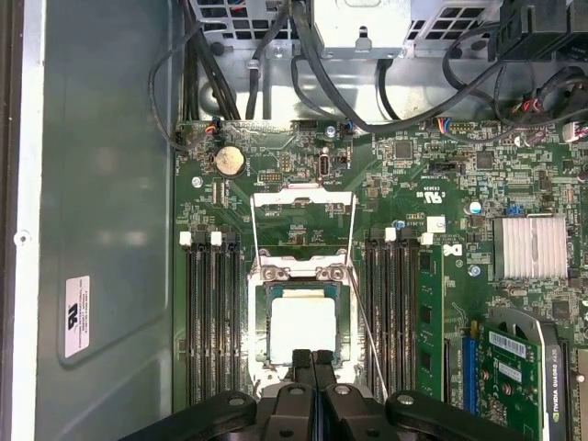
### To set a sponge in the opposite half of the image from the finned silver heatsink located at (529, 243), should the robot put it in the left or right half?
Left

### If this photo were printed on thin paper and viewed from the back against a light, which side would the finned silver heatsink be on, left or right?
Left

